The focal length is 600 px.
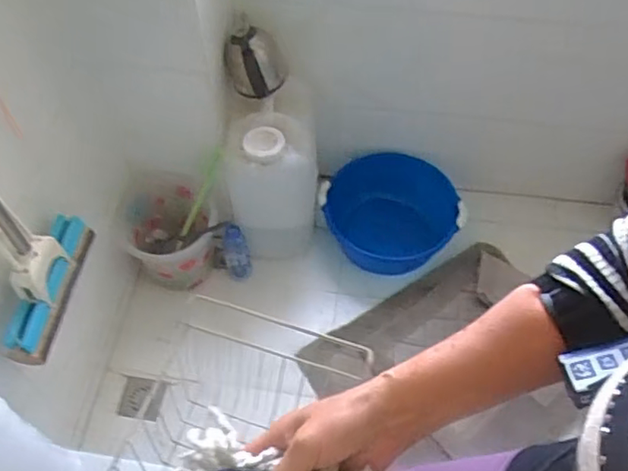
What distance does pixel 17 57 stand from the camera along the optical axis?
1.206 meters

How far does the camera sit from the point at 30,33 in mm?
1160

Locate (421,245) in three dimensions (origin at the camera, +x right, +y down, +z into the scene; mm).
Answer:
(297, 29, 1659)

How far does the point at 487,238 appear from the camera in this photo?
169.4 cm

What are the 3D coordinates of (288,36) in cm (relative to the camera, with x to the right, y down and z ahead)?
(-6.3, -47.5, 143.0)

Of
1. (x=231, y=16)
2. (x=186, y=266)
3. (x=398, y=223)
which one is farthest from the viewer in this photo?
(x=398, y=223)

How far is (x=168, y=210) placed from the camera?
1580 millimetres

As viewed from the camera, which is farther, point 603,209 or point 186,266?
point 603,209

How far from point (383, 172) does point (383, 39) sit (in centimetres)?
40.1

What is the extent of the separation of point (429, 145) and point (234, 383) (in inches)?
32.93

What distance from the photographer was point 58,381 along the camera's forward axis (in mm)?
1379

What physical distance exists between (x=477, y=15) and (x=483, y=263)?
2.059 feet

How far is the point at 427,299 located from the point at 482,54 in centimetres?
62.7

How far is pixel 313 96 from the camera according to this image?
1.585 metres

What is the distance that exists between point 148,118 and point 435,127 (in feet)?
2.515

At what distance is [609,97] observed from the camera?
5.127 ft

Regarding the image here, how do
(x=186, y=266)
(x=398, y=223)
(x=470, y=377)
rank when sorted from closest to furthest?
(x=470, y=377)
(x=186, y=266)
(x=398, y=223)

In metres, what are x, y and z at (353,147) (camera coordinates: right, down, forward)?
(0.113, -0.252, 1.722)

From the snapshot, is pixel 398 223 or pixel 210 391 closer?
pixel 210 391

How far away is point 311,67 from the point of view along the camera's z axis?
1.513m

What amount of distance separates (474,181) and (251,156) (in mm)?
740

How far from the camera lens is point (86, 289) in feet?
4.849

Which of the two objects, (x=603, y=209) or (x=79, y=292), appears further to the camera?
(x=603, y=209)
